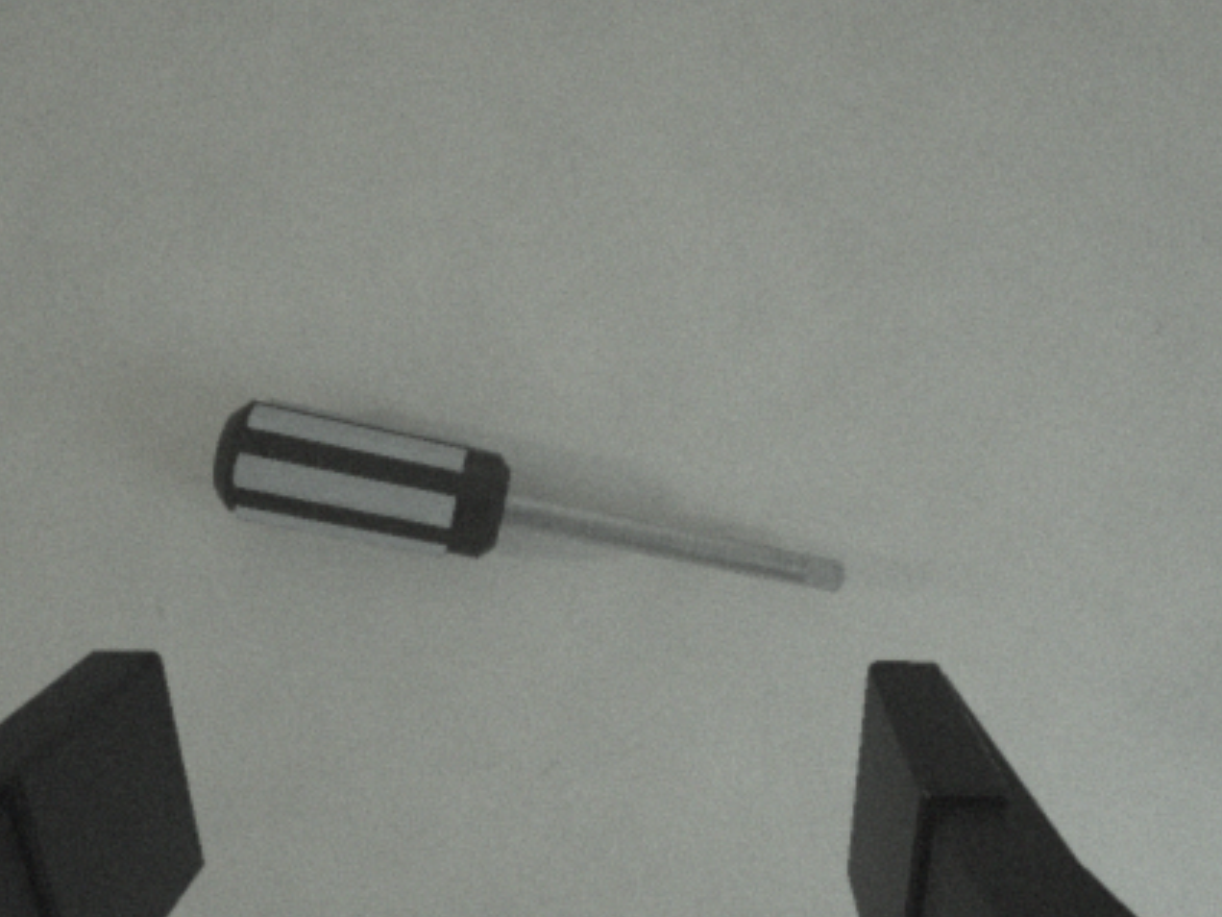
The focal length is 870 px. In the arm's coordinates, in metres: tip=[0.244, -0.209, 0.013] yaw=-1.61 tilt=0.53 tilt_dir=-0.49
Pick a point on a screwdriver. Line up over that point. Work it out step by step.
Screwdriver: pixel (439, 497)
Spot straight below the gripper: (480, 691)
Error right in the picture ≈ -0.011 m
Error up in the picture ≈ 0.041 m
Picture right, in the arm's axes = (cos(yaw), sin(yaw)) = (cos(-1.61), sin(-1.61)) = (-0.039, -0.999)
Picture up, in the arm's axes = (-sin(yaw), cos(yaw)) = (0.999, -0.039)
Move = error right × picture right + error up × picture up = -0.011 × (-0.039, -0.999) + 0.041 × (0.999, -0.039) = (0.041, 0.009) m
Target = tip + move = (0.244, -0.209) + (0.041, 0.009) = (0.285, -0.200) m
Length of the move = √(0.041² + 0.009²) = 0.042 m
Lined up before the move (within 0.02 m)? 0.042 ≥ 0.02, so no
